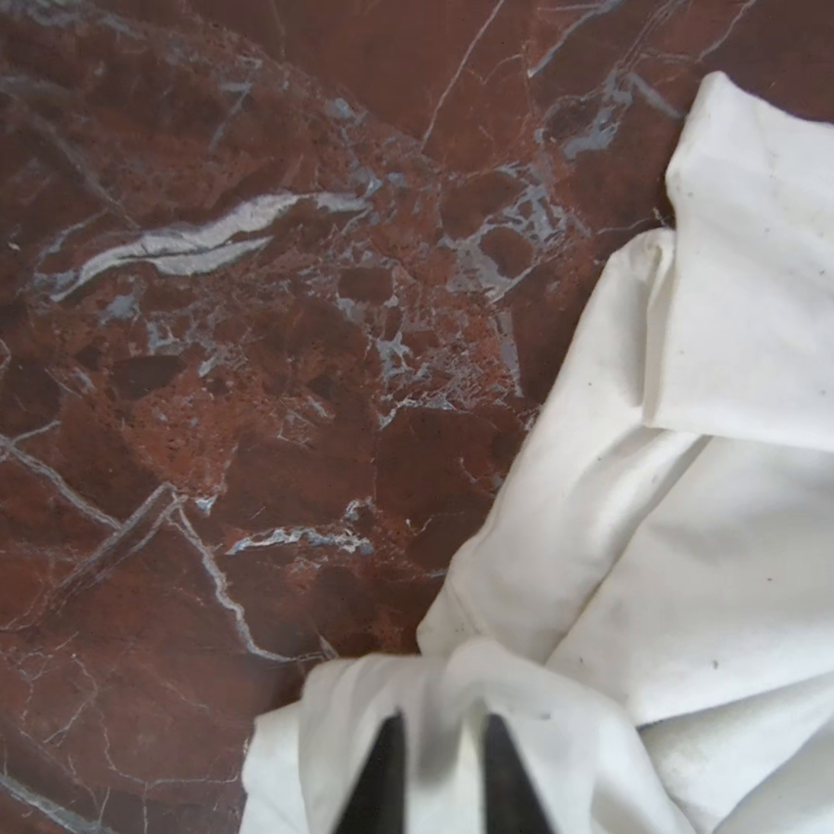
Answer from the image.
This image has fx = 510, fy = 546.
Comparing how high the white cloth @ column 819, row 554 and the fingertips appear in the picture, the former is higher.
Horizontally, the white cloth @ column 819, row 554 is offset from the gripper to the right.
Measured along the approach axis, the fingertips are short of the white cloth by 6.8 centimeters.
